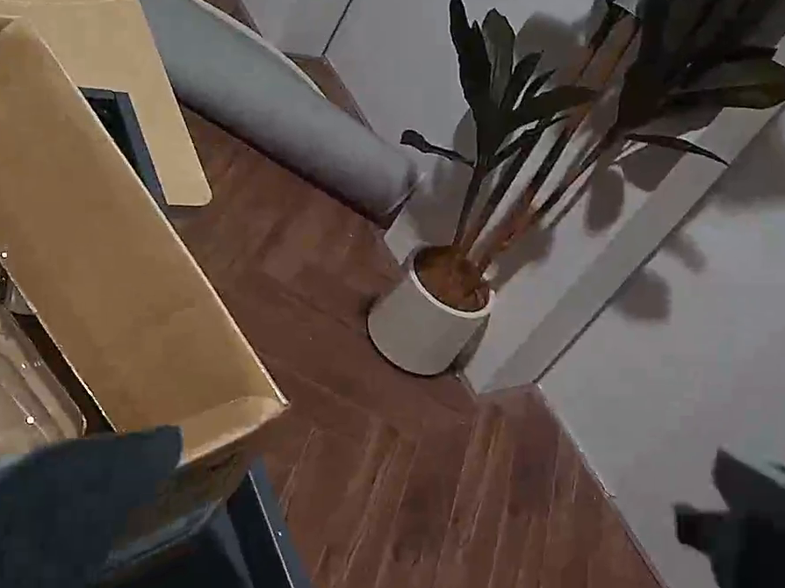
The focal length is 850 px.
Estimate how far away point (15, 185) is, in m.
0.504
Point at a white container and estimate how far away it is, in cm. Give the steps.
Pixel: (416, 331)
Endpoints: (386, 293), (464, 352)
Size in pixels = √((464 − 386)² + (352 − 293)²) = 98 px
True size ≈ 22.0 cm
Depth = focal length × true size / size in pixels = 850 × 22.0 / 98 = 190.8 cm
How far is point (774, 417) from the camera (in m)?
1.690
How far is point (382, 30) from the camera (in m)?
2.654
